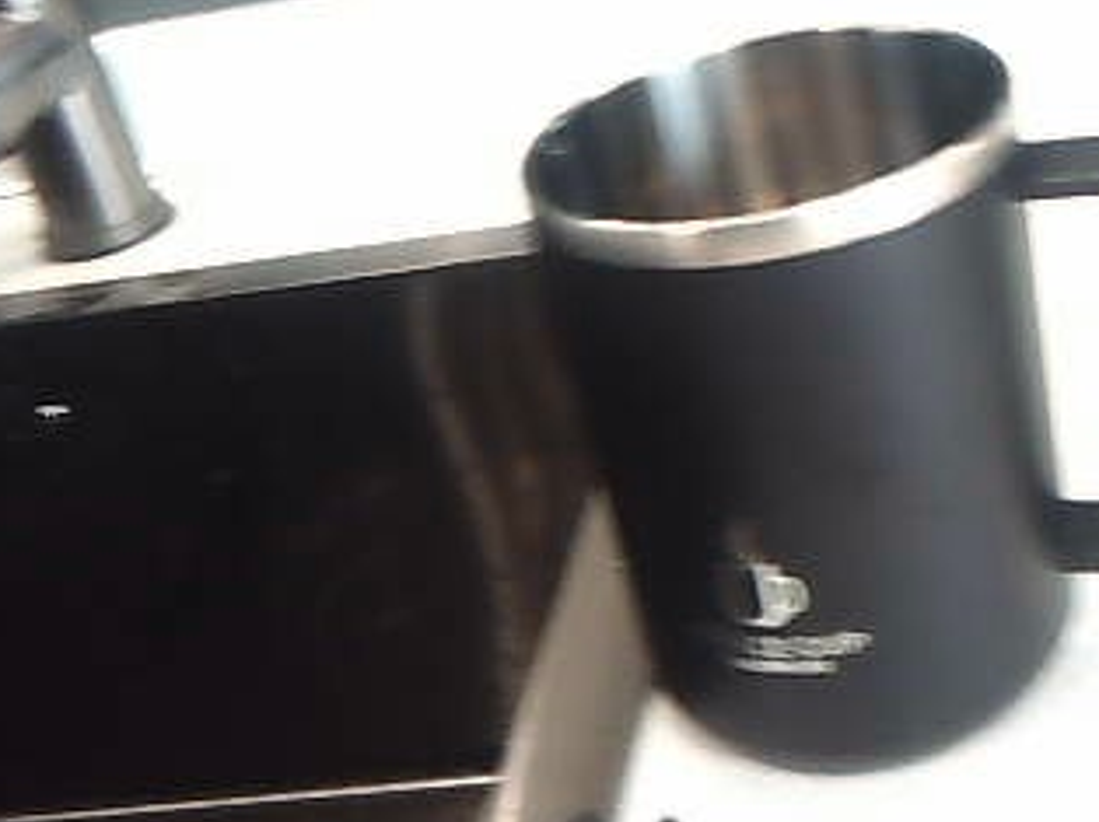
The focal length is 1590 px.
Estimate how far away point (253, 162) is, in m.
0.619
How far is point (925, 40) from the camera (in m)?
0.279
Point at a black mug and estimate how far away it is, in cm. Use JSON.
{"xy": [782, 236], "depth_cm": 22.5}
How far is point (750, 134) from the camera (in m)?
0.296
